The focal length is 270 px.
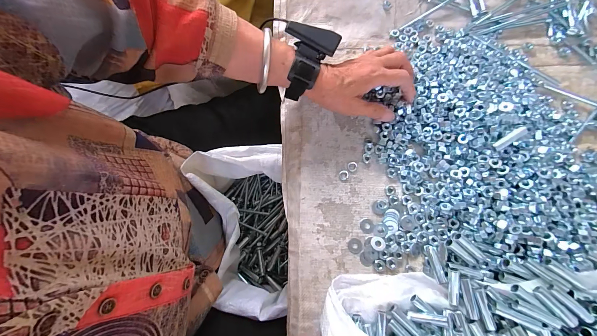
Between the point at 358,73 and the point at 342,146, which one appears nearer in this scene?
the point at 358,73

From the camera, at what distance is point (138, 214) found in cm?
25.2

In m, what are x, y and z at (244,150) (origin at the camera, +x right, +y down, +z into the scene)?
(-0.094, -0.030, 0.471)

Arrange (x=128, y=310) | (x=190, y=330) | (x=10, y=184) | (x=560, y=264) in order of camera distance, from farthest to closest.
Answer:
(x=190, y=330) → (x=560, y=264) → (x=128, y=310) → (x=10, y=184)

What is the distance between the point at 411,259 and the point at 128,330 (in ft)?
1.024

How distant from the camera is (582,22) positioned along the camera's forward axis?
1.349 ft

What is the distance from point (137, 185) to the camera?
0.249 metres

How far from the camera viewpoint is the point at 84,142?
0.234 meters

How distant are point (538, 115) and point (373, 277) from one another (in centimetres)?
31.9

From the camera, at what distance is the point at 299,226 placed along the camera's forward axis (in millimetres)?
365

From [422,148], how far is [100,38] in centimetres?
38.7

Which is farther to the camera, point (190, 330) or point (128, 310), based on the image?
point (190, 330)

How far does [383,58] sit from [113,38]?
1.003 feet

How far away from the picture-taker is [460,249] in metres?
0.329

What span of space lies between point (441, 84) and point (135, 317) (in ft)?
1.464

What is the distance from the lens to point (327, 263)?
0.353 meters

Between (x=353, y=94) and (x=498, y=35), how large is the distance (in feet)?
0.932

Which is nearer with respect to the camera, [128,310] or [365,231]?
[128,310]

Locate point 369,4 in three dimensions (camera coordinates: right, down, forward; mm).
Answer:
(115, -264, 436)

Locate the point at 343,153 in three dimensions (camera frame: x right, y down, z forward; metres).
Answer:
(0.065, -0.021, 0.391)

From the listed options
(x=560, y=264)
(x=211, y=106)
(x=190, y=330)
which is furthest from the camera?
(x=211, y=106)

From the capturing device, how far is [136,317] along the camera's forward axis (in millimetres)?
232

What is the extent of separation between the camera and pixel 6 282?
0.165 metres
